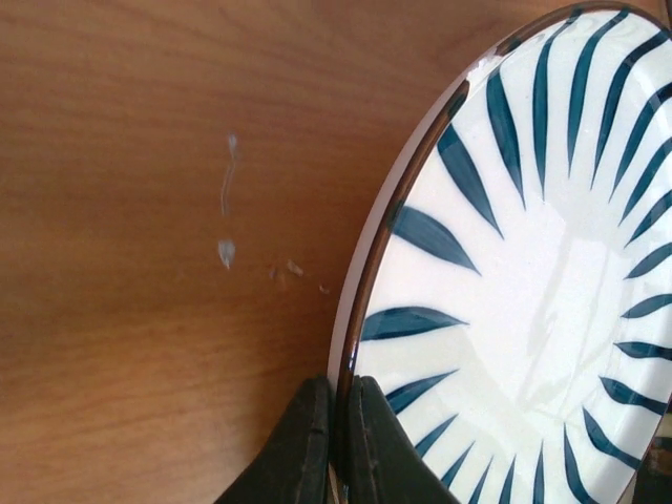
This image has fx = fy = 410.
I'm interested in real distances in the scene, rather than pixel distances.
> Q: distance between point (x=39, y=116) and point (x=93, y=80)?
1.7 cm.
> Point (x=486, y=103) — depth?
10.8 cm.
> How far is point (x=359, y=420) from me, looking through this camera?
7.1 cm.
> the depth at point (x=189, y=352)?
12.0 cm.
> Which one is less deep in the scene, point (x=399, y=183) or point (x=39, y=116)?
Point (x=399, y=183).
